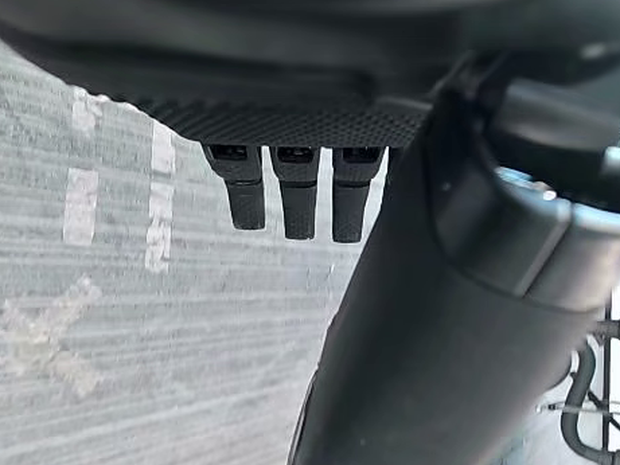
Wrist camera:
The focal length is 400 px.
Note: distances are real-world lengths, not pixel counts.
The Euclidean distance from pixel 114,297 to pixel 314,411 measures 0.623 meters.
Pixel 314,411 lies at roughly 0.064 meters from the camera.
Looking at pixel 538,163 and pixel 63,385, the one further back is pixel 63,385.
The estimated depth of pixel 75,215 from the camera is 0.580 meters.
